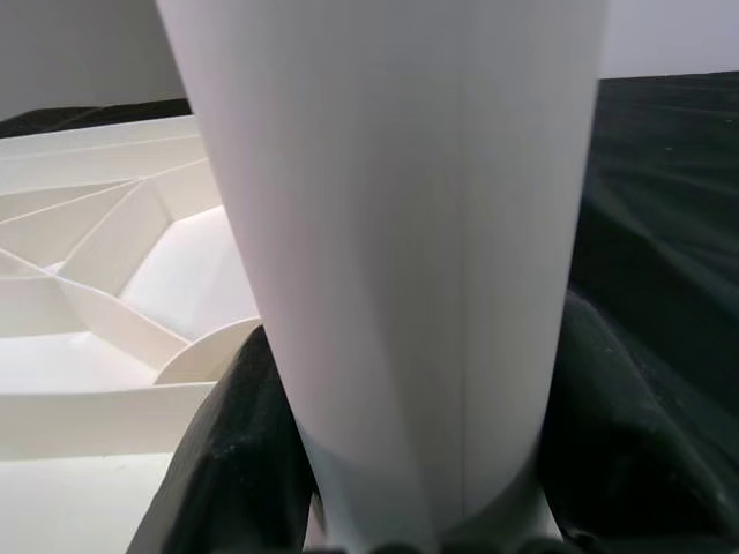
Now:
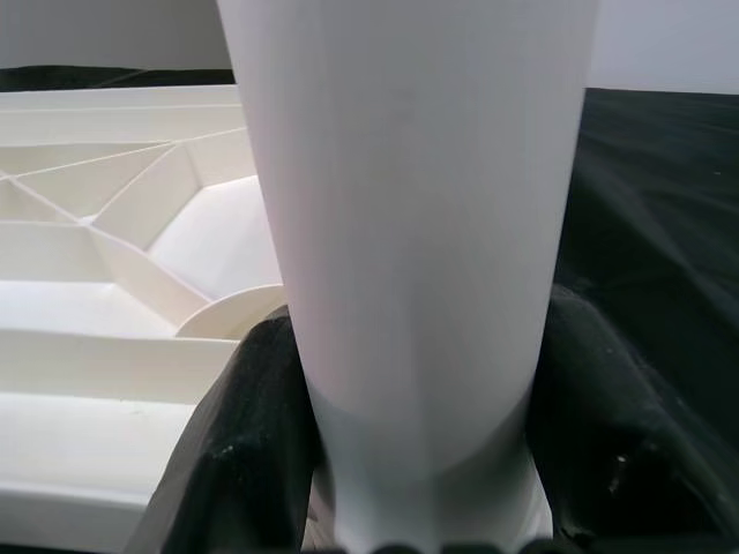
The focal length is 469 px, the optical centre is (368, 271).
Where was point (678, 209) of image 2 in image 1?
[635, 185]
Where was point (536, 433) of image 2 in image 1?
on the gripper
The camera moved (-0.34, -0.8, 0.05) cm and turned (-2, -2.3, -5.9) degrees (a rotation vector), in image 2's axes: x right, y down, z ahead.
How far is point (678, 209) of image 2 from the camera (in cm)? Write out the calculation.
In image 1: (635, 185)
Lens distortion: small
With the camera's turn undone = (635, 185) rotated by (2, 2.3, 5.9) degrees = (671, 195)
Shift in y = 195 - 209 = -14 px
Pixels from centre = 195 - 271 = -76 px
Depth = (focal length * move down - pixels from centre * move ahead) / shift = (469 * (-0.8) - (-76) * 0.05) / (-14) = (-375.2 - (-3.8)) / (-14) = -371.4 / (-14) = 26.5 cm
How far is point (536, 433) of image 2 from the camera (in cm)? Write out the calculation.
In image 1: it moves with the camera, so can't triangulate
Depth ≈ 6.9 cm
